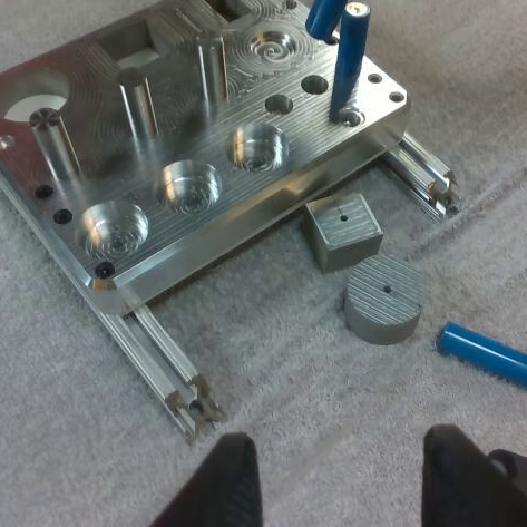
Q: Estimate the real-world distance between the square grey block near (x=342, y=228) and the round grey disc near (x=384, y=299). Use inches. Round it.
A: ~2in
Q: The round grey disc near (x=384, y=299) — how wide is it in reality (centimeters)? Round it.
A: ~5cm
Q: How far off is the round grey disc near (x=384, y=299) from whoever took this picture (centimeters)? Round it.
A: ~40cm
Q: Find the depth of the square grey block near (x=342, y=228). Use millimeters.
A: ~418mm
